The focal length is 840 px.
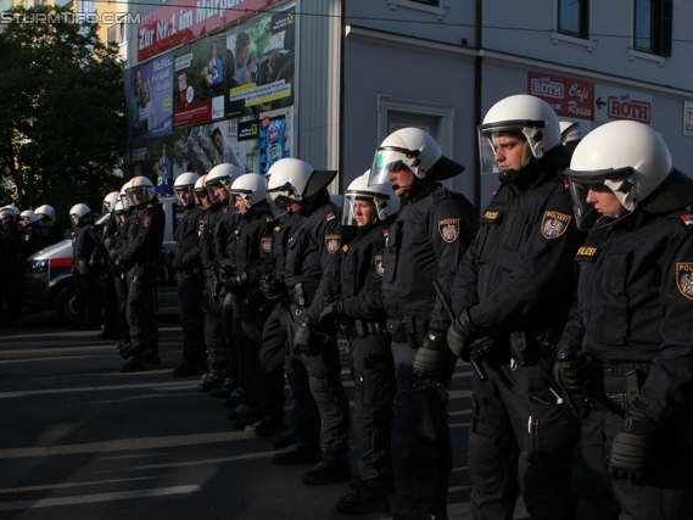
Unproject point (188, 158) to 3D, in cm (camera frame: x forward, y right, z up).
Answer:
(2160, -406, 259)

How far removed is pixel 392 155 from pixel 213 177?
3.84 m

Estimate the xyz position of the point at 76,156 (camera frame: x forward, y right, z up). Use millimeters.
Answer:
(22537, -7217, 2764)

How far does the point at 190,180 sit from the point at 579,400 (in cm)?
689

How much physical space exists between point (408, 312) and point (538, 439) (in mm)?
1066

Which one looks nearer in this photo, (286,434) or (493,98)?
(286,434)

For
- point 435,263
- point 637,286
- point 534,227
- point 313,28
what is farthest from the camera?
point 313,28

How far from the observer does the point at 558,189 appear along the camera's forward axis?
3.42 meters

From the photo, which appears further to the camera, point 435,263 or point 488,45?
point 488,45

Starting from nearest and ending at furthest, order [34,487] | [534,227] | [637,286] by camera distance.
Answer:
[637,286]
[534,227]
[34,487]

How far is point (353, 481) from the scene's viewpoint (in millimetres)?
4715

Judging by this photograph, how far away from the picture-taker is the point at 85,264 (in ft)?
38.0

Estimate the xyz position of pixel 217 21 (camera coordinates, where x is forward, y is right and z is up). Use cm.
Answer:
(2021, -310, 573)

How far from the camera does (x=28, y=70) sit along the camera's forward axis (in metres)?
21.1

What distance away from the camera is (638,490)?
2672 mm

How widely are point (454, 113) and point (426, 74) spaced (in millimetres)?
1072

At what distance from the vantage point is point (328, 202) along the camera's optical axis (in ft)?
18.7

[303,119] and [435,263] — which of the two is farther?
[303,119]

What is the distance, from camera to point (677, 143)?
74.7ft

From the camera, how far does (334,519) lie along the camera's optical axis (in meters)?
4.42

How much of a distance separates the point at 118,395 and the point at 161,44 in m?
17.2

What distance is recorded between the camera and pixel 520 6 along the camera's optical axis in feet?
63.2

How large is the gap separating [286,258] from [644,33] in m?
19.2
